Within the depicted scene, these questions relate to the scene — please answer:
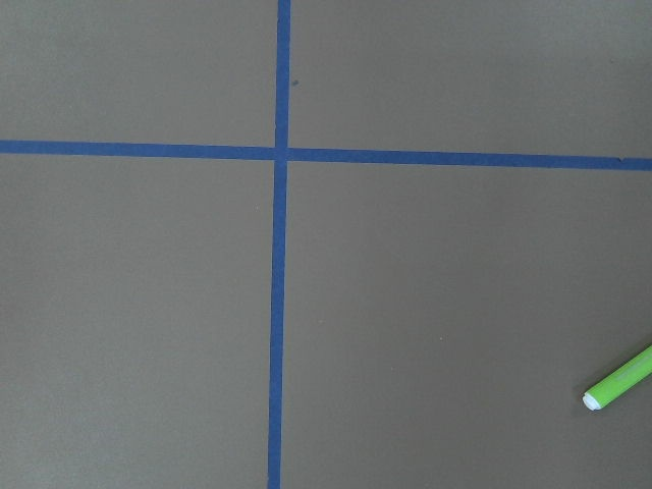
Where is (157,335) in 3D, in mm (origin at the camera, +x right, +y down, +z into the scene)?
(-131, 69, 367)

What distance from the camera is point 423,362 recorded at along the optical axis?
0.372 m

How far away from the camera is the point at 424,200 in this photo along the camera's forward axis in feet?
1.212

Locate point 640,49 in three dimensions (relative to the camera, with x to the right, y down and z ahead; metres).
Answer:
(0.248, -0.156, 0.370)

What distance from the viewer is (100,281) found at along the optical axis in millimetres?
365

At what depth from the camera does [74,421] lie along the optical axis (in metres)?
0.367

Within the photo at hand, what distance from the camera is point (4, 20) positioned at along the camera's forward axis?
35.9 centimetres

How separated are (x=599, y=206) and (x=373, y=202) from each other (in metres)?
0.179

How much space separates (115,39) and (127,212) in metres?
0.133

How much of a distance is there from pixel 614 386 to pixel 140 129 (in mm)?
415

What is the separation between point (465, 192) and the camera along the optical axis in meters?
0.370

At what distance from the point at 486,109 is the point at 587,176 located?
0.096 metres

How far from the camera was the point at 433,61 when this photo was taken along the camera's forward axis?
36.7 centimetres

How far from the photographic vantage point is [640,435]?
377 mm

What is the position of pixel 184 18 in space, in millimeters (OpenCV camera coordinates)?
(-108, -175, 362)

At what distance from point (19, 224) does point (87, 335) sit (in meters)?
0.100

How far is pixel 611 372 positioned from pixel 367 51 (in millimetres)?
319

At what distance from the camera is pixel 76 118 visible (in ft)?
1.188
